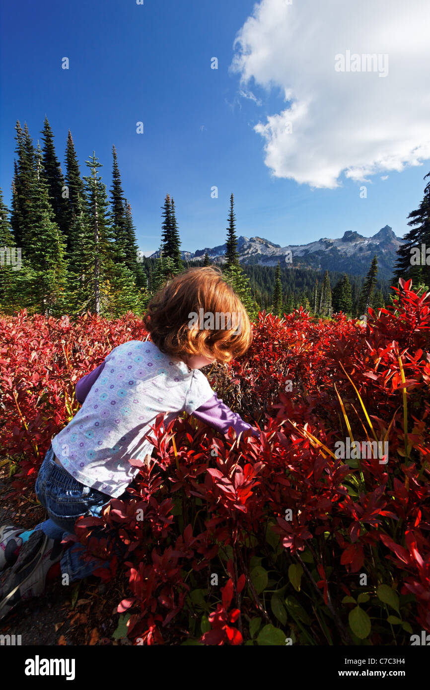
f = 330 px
Operator: what is distance between the blue jeans located at (67, 513) and point (301, 465)
(in meters)
Robot: roughly 0.499 meters
Operator: In this picture, how far from the camera is the blue jeans in meters?
Robot: roughly 0.707 meters
Operator: How far does point (180, 316) sit from point (123, 463) in meters?
Robot: roughly 0.338 meters
Operator: Tell me the distance from the camera to point (180, 316). (in meters)
Robot: roughly 0.691 meters
Operator: Give me the range from the camera to point (301, 465). (in meters)
Robot: roughly 0.621 meters
Operator: How far into the scene is point (147, 427), counting from the camera in meters?
Robot: roughly 0.706 meters
Operator: Is point (123, 463) at less than 0.4 meters from the camera?
Robot: no
